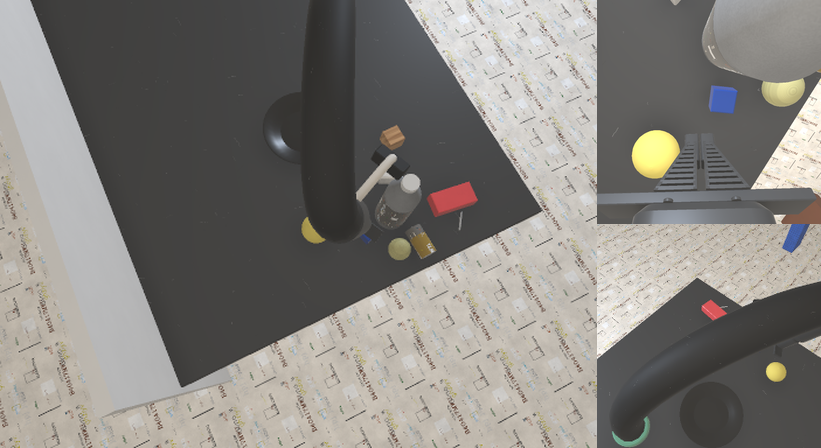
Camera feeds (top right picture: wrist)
the ball at (655, 153) offset from gripper (L/R): 45 millimetres to the left
approach-axis distance from the gripper tips to the block: 64 millimetres
TCP to the ball at (655, 153) along tool axis: 19 millimetres
the block sideways correction: 28 millimetres to the right
